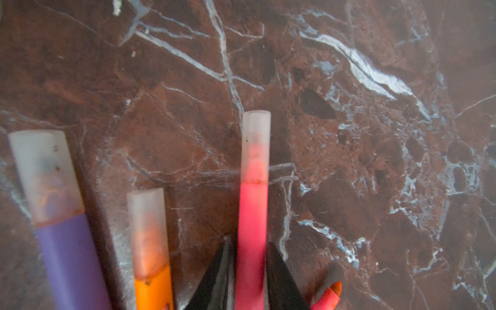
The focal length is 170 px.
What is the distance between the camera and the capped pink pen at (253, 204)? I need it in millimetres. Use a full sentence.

Seen from the camera, the capped pink pen at (253, 204) lies at a depth of 87 millimetres.

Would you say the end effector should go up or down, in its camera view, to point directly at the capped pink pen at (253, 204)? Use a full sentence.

In the camera picture, the vertical way to aim at the capped pink pen at (253, 204) is up.

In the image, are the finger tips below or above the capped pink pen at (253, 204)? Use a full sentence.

In the image, the finger tips are below the capped pink pen at (253, 204).

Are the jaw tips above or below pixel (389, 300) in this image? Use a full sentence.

The jaw tips appear above pixel (389, 300) in the image.

